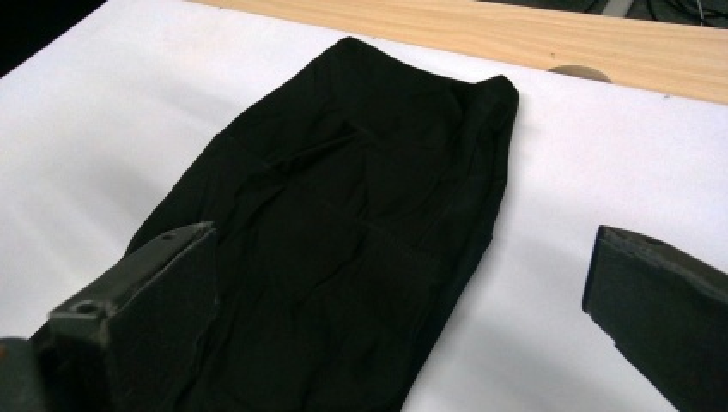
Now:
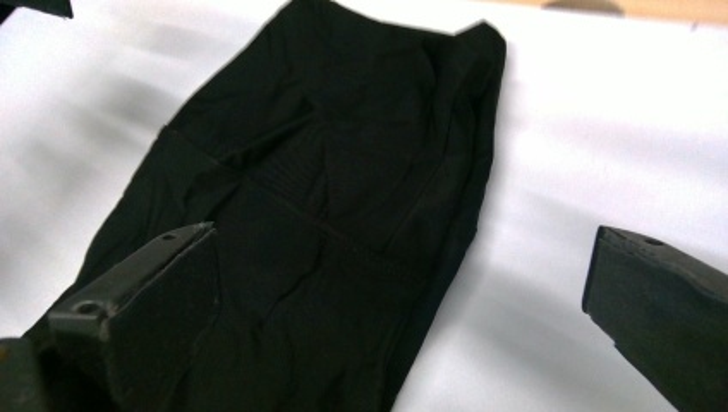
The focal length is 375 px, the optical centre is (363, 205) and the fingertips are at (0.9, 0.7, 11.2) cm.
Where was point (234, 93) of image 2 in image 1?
[283, 112]
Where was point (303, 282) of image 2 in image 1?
[342, 269]
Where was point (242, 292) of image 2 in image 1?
[284, 276]
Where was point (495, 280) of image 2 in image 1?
[507, 281]
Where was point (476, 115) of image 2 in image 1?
[494, 146]
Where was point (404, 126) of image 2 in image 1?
[433, 150]
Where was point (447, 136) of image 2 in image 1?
[471, 159]
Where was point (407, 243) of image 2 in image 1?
[436, 241]
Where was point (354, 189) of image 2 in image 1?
[390, 196]
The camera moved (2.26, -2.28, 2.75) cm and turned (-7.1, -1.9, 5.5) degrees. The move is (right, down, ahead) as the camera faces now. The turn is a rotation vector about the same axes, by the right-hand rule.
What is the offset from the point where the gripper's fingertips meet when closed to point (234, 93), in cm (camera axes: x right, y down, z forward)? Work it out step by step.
In image 1: (283, 112)
Lens distortion: small
With the camera's turn undone = (283, 112) rotated by (7.1, 1.9, -5.5) degrees = (282, 70)
Shift in x = 282 - 234 = 48 px
Pixels from centre = 282 - 363 = -81 px
Depth = (focal length × move right - pixels from centre × move ahead) / shift = (375 × 2.26 - (-81) × 2.75) / 48 = (847.5 - (-222.75)) / 48 = 1070.25 / 48 = 22.3 cm
Right of the camera = (x - centre x) × depth / focal length = (234 - 363) × 22.3 / 375 = -7.7 cm
Down from the camera = (y - centre y) × depth / focal length = (93 - 205) × 22.3 / 375 = -6.7 cm
From the fingertips = (right, down, depth) - fingertips = (-7.7, -6.7, 22.3) - (0.9, 0.7, 11.2) = (-8.6, -7.4, 11.1) cm
Between the fingers? no
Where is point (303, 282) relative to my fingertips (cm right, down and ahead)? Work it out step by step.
In image 1: (342, 269)
Lens distortion: small
With the camera's turn undone = (342, 269) rotated by (7.1, 1.9, -5.5) degrees = (359, 223)
Shift in y = 223 - 282 = -59 px
Pixels from centre = 223 - 205 = 18 px
Depth = (focal length × move down - pixels from centre × move ahead) / shift = (375 × (-2.28) - 18 × 2.75) / (-59) = (-855 - 49.5) / (-59) = -904.5 / (-59) = 15.3 cm
Right of the camera = (x - centre x) × depth / focal length = (303 - 363) × 15.3 / 375 = -2.4 cm
Down from the camera = (y - centre y) × depth / focal length = (282 - 205) × 15.3 / 375 = 3.1 cm
From the fingertips = (right, down, depth) - fingertips = (-2.4, 3.1, 15.3) - (0.9, 0.7, 11.2) = (-3.3, 2.4, 4.1) cm
Between the fingers? no
